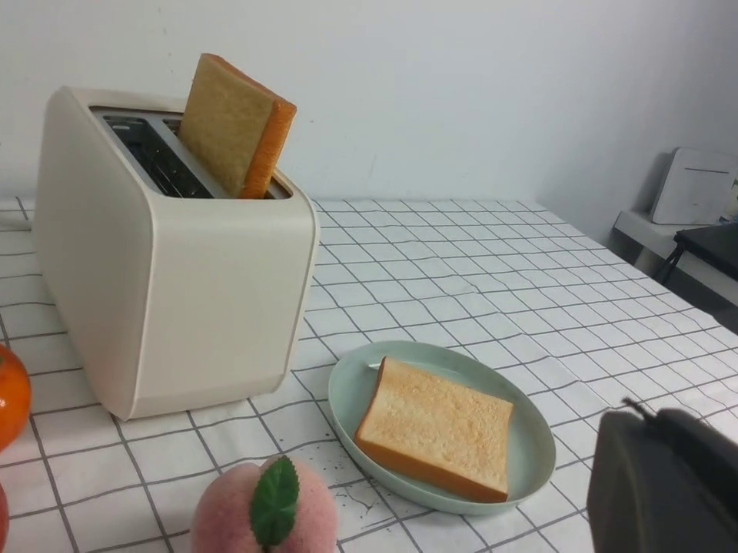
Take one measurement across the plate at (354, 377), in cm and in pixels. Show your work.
Physical span ≈ 18.3 cm
Opposite edges: (328, 384), (551, 473)
Span in the image = √((551 - 328)² + (473 - 384)²) = 240 px
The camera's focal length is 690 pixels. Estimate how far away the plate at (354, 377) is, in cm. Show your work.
Depth = focal length × physical span / span in the image = 690 × 18.3 / 240 = 52.6 cm
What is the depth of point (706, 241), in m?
1.218
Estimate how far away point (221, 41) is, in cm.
73.2
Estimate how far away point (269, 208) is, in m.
0.433
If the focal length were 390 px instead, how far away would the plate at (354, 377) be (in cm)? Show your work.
Depth = focal length × physical span / span in the image = 390 × 18.3 / 240 = 29.7 cm
